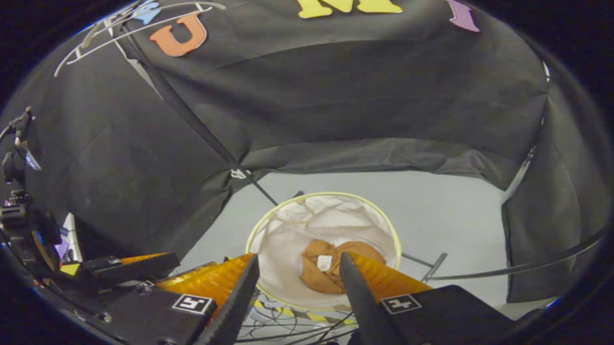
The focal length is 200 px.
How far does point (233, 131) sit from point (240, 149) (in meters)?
0.162

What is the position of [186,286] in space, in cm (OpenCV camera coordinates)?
(-7.0, 7.2, 8.0)

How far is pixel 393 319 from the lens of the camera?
0.174 ft

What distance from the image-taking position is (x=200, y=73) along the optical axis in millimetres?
592

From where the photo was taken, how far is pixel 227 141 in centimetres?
98.2

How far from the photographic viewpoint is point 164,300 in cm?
5.3

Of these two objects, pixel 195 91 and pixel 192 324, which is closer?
pixel 192 324

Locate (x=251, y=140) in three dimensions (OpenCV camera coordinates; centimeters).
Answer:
(-29.6, -19.8, 103.3)

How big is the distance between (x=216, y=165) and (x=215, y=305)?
1160 millimetres

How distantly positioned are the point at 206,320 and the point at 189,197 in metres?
1.368

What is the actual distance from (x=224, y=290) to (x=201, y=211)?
138.1cm

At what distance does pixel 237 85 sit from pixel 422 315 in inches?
34.35

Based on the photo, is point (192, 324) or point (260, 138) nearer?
point (192, 324)

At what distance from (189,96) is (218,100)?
0.138 metres

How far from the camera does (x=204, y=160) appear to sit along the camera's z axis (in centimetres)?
102.8

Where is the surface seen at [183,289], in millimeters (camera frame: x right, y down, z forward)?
(-70, 72, 76)

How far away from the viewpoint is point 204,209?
4.130 ft

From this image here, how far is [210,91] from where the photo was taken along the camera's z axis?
2.248 ft

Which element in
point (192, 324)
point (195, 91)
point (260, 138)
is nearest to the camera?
point (192, 324)

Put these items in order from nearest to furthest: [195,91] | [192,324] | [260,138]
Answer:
[192,324] → [195,91] → [260,138]

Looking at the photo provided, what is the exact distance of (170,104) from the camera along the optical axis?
0.649 m

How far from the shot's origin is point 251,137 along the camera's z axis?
1006mm
